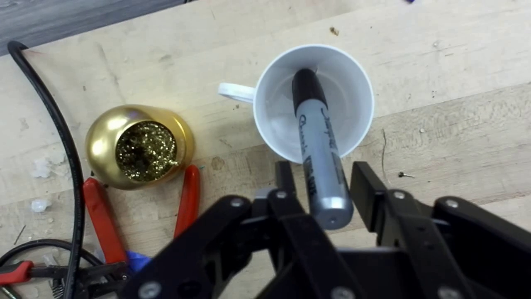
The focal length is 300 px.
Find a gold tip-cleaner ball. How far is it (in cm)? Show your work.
Location: (139, 145)
Edge pixels: (86, 156), (191, 134)
Size in pixels = sqrt((191 - 86)**2 + (156 - 134)**2) = 107 px
Real size ~ 8.2 cm
Distance from the camera = focal length * real size / size in pixels = 300 * 8.2 / 107 = 23.0 cm
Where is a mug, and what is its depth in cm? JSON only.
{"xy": [271, 121], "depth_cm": 20.4}
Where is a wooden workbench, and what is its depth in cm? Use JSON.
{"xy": [440, 137], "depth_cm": 25.8}
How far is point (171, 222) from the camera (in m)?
0.283
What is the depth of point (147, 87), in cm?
27.6
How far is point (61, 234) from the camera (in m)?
0.293
